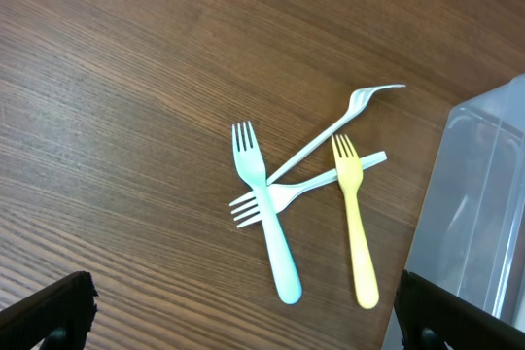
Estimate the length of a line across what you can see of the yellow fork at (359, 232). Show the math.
Real size: about 15.7 cm
Edge pixels: (344, 136), (371, 307)
Size in pixels = sqrt((371 - 344)^2 + (307 - 136)^2) = 173 px
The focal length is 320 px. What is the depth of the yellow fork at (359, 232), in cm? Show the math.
Depth = focal length * real size / size in pixels = 320 * 15.7 / 173 = 29.0 cm
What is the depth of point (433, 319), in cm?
7.6
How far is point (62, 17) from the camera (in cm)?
25.8
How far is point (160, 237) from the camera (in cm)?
25.3
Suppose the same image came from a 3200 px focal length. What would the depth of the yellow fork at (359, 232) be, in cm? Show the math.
Depth = focal length * real size / size in pixels = 3200 * 15.7 / 173 = 290.4 cm
